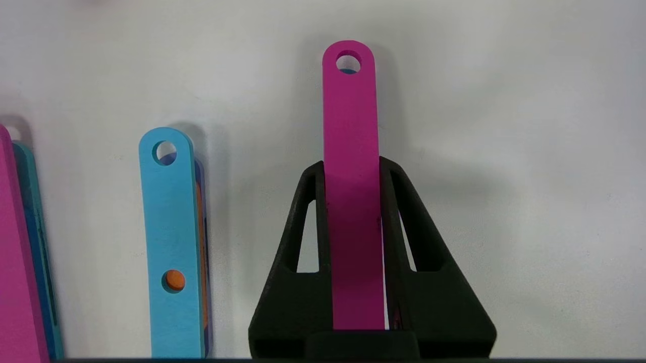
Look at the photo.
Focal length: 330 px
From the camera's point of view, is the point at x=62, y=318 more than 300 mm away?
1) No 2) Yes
1) No
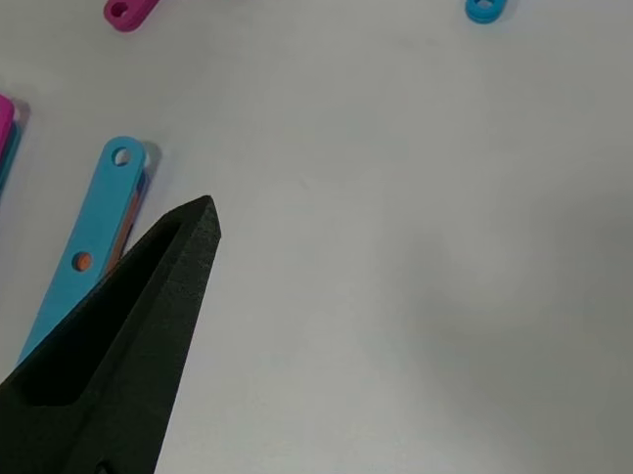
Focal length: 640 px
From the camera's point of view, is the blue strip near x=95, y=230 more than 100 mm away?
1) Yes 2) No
1) Yes
